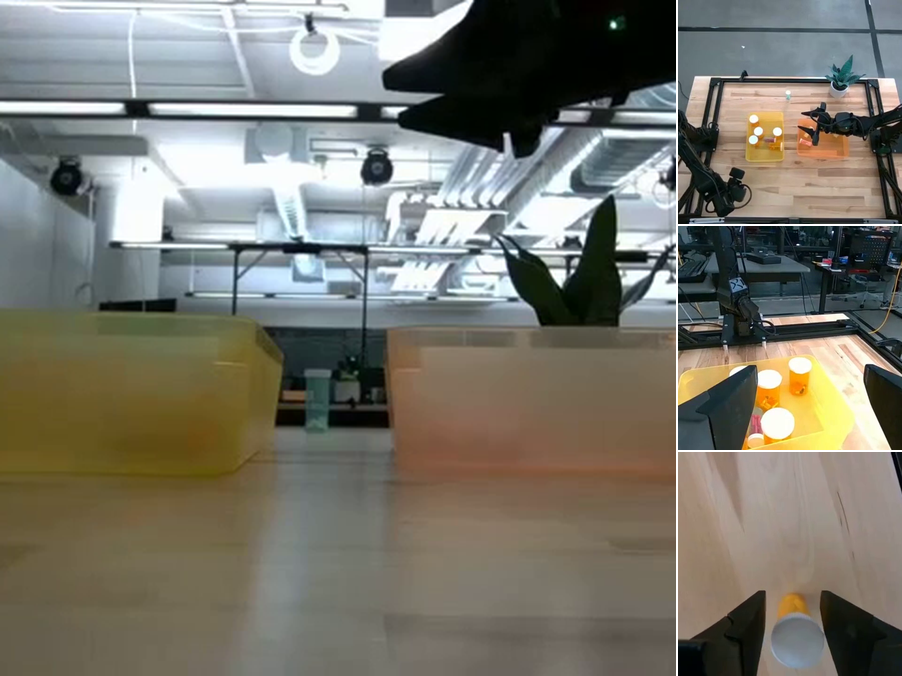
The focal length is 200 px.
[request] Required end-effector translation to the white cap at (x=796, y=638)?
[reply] I'd say 1 mm to the left, 12 mm down and 16 mm back.
